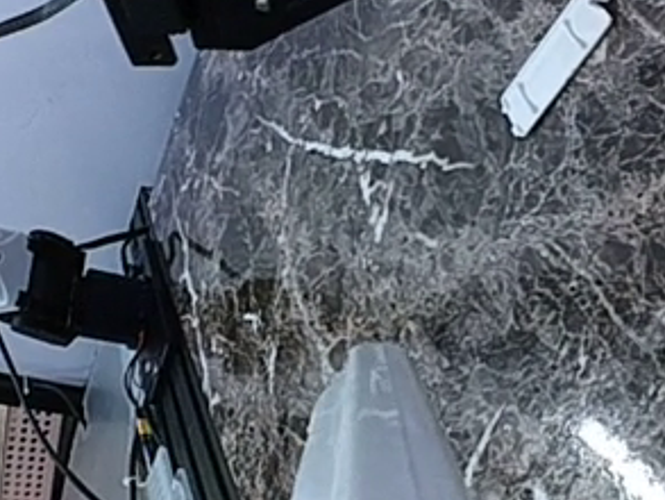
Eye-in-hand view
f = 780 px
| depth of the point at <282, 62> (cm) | 53 |
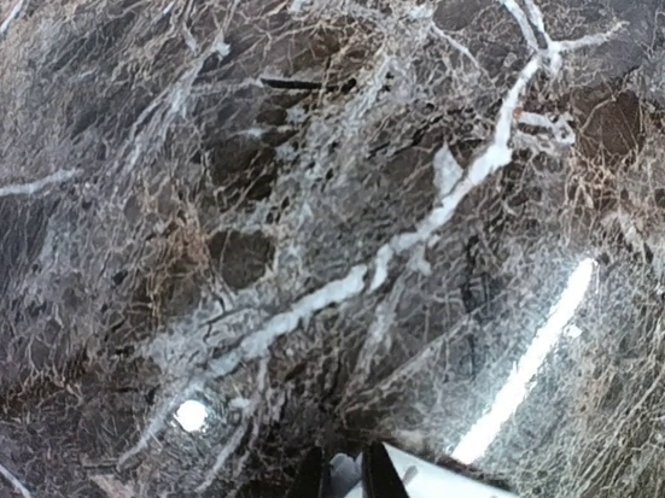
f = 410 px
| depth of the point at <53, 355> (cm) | 10 |
